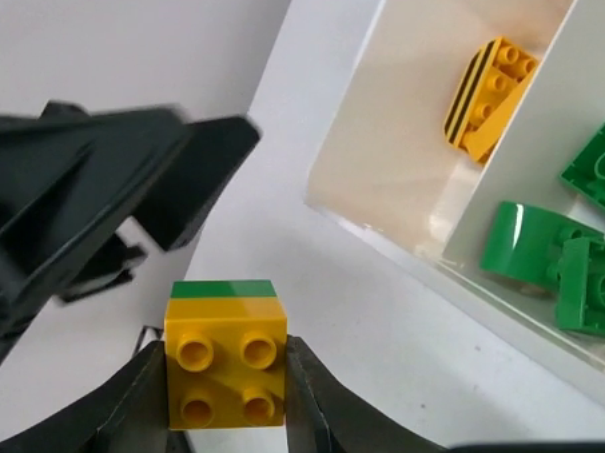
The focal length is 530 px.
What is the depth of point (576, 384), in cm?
14.4
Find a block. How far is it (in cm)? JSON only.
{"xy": [225, 326], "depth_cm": 13.2}
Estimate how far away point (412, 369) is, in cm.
32.3
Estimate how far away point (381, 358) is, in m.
0.350
